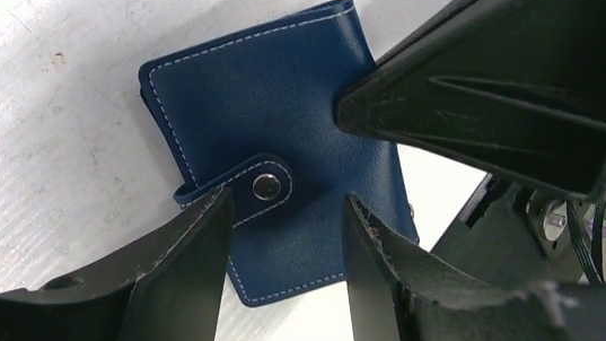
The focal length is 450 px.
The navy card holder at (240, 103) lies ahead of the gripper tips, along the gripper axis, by 2.5 centimetres.
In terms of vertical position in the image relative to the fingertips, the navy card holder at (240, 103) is further up.
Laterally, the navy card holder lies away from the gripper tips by 1.5 centimetres to the left.
